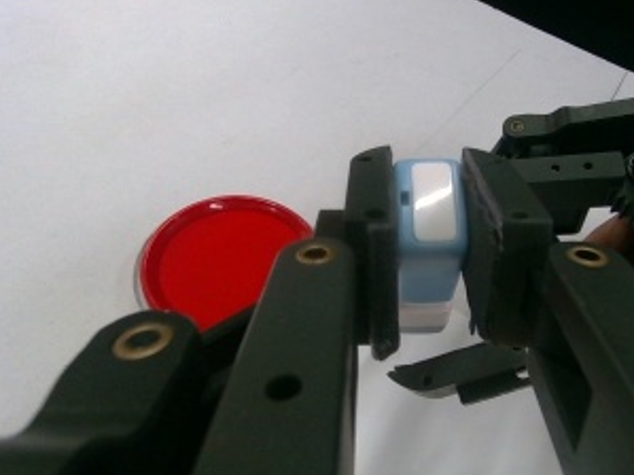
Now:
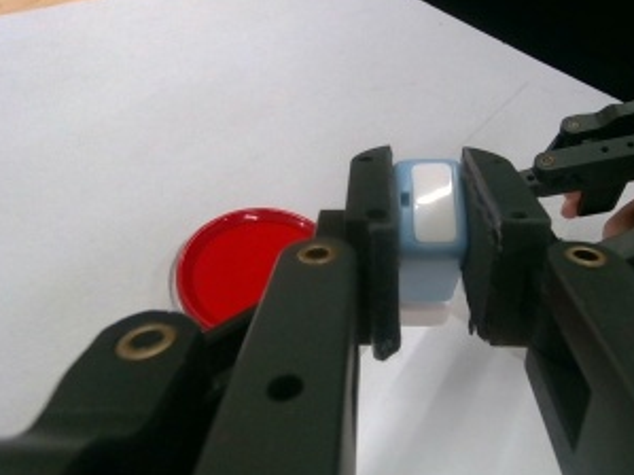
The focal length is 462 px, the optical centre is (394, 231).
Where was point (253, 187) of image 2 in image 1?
[225, 173]
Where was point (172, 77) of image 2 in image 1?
[139, 58]
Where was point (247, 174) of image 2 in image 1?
[218, 160]
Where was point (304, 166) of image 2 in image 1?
[279, 148]
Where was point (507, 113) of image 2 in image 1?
[497, 83]
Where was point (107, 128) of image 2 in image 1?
[68, 115]
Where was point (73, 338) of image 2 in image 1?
[33, 341]
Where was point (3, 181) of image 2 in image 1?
out of view
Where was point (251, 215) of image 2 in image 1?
[219, 203]
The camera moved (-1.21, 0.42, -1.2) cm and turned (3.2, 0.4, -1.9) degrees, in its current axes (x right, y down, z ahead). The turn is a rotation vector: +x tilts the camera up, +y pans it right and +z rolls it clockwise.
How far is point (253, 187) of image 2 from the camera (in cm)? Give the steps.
Match in image 1: (225, 173)
Lens distortion: small
Without the rotation = (225, 173) rotated by (-3.2, -0.4, 1.9) degrees = (224, 193)
Parallax in x = 224 - 253 = -29 px
Pixels from centre = 224 - 394 = -170 px
Depth = (focal length * move right - pixels from centre * move ahead) / parallax = (462 * (-1.21) - (-170) * (-1.2)) / (-29) = (-559.02 - 204) / (-29) = -763.02 / (-29) = 26.3 cm
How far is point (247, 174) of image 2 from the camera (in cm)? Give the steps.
Match in image 1: (218, 160)
Lens distortion: small
Without the rotation = (218, 160) rotated by (-3.2, -0.4, 1.9) degrees = (218, 180)
Parallax in x = 218 - 247 = -29 px
Pixels from centre = 218 - 394 = -176 px
Depth = (focal length * move right - pixels from centre * move ahead) / parallax = (462 * (-1.21) - (-176) * (-1.2)) / (-29) = (-559.02 - 211.2) / (-29) = -770.22 / (-29) = 26.6 cm
